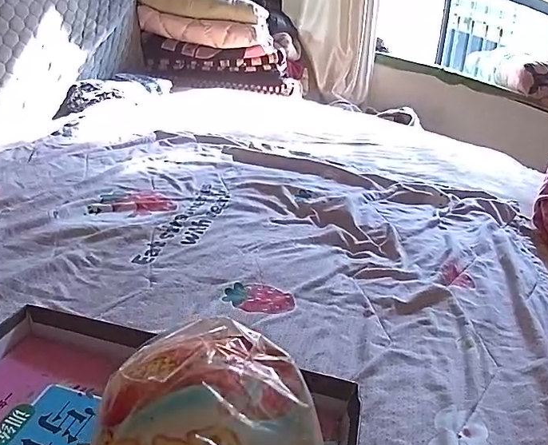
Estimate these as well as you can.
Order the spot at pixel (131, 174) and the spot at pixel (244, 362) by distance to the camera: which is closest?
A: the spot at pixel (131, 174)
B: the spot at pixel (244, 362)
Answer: B
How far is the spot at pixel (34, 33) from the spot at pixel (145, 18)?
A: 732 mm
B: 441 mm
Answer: A
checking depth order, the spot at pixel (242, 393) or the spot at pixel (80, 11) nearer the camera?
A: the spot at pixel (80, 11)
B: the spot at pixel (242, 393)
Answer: B
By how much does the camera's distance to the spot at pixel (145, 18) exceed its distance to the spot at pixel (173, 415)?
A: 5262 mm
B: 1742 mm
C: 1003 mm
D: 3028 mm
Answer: B
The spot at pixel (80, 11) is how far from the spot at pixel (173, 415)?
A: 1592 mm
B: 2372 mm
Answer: A
